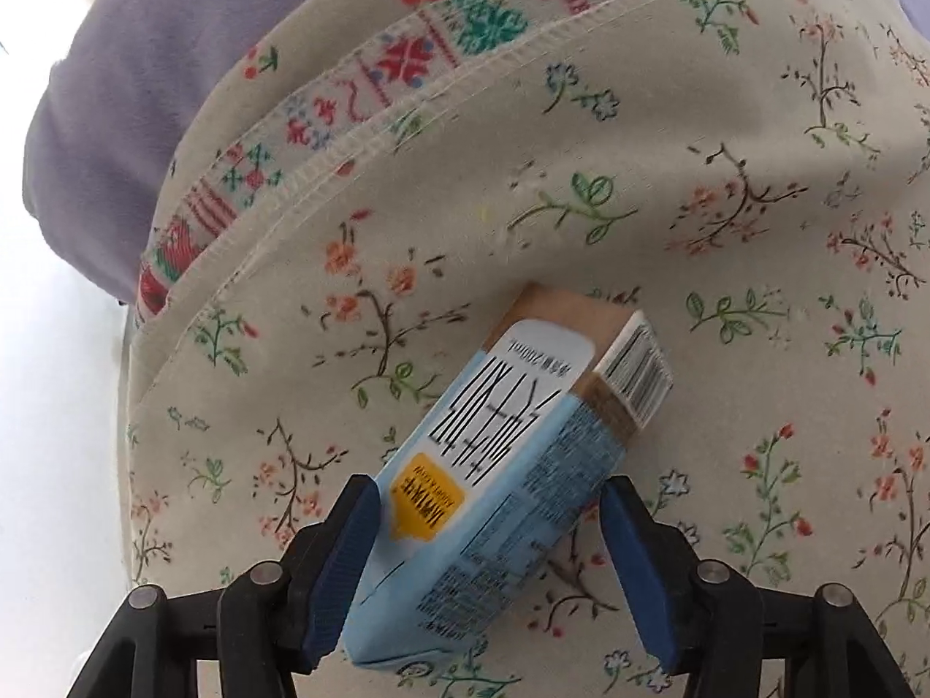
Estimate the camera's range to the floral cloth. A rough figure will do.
approx. 16 centimeters
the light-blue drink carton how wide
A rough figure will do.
approx. 5 centimeters
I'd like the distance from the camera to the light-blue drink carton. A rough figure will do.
approx. 10 centimeters
